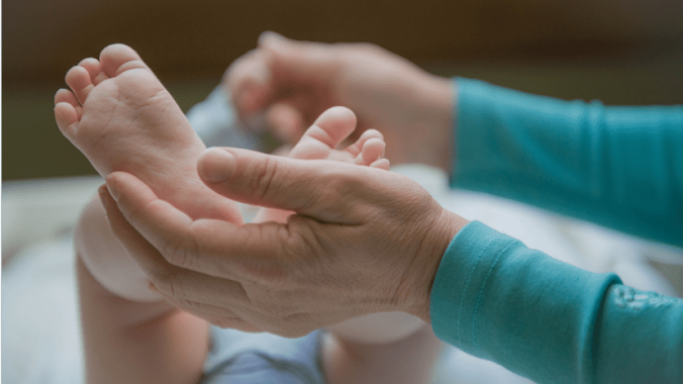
The teal sleeve near (574, 156) appears at a camera distance of 354 mm.
